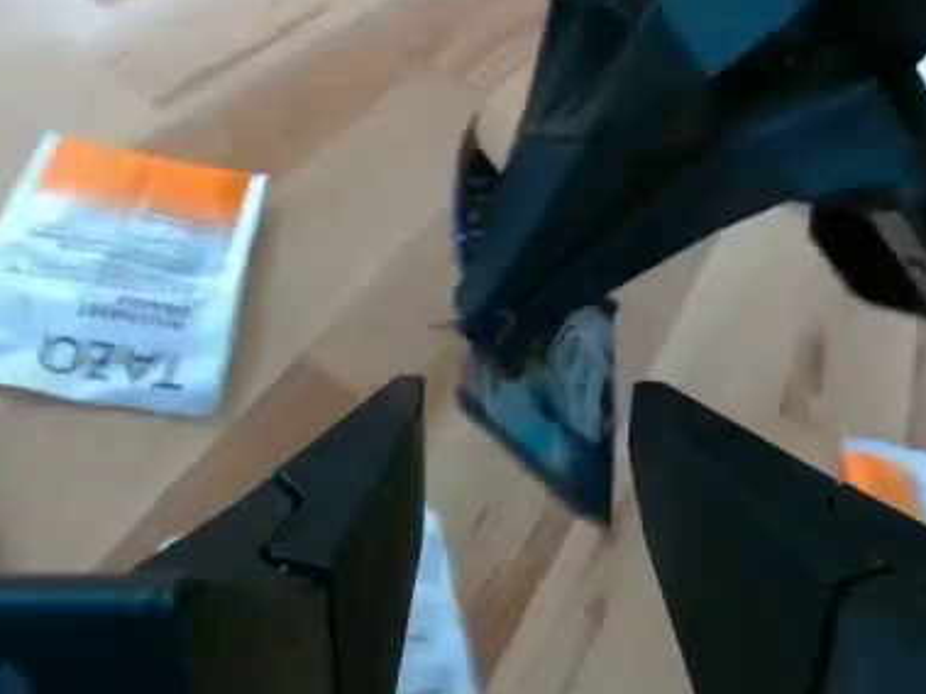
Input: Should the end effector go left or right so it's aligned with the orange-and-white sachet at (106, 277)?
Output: left
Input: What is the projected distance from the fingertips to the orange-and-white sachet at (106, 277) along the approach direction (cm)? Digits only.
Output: 9.7
